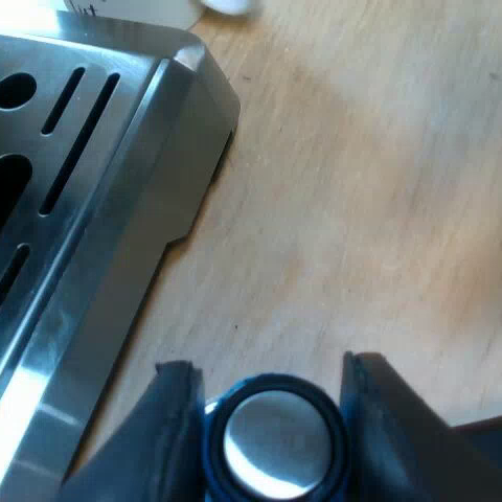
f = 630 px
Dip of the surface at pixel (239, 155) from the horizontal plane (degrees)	0
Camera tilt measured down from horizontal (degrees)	61
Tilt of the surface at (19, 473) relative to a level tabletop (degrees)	78
